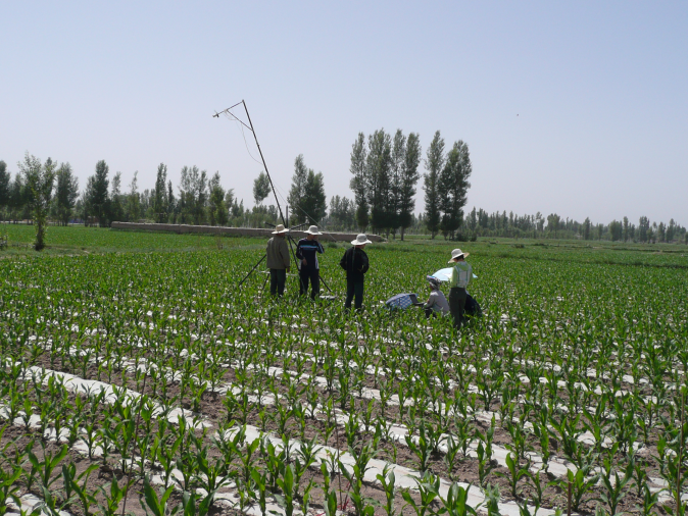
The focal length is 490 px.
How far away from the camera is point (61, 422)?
14.6 feet

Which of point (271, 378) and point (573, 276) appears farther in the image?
point (573, 276)

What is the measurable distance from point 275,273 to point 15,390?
7127 millimetres

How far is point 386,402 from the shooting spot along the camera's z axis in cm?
524

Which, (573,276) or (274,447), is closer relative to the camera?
(274,447)

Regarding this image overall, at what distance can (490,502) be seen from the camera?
2941 millimetres

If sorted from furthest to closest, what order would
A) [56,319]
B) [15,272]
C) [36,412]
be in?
[15,272] → [56,319] → [36,412]

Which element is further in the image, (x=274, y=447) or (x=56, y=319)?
(x=56, y=319)

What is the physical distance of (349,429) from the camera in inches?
168

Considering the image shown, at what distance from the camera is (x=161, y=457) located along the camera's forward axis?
3.66m

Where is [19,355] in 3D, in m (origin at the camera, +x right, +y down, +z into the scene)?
(-4.18, 1.25, 6.44)

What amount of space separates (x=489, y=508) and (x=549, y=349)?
5399 mm

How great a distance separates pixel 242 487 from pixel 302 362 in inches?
105

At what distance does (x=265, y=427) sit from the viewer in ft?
15.5

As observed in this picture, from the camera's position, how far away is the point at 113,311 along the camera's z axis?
9459mm

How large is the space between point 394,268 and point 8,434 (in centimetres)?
1790

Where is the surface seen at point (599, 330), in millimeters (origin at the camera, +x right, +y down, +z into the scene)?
(4649, 1323, 8769)

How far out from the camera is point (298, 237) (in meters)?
50.6

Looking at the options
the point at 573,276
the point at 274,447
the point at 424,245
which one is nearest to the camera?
the point at 274,447

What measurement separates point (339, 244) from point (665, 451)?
3709cm

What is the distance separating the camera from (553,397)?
497 centimetres

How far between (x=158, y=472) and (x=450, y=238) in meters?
63.9

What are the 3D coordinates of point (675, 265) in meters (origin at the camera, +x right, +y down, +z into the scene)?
(24.83, 0.57, 35.83)
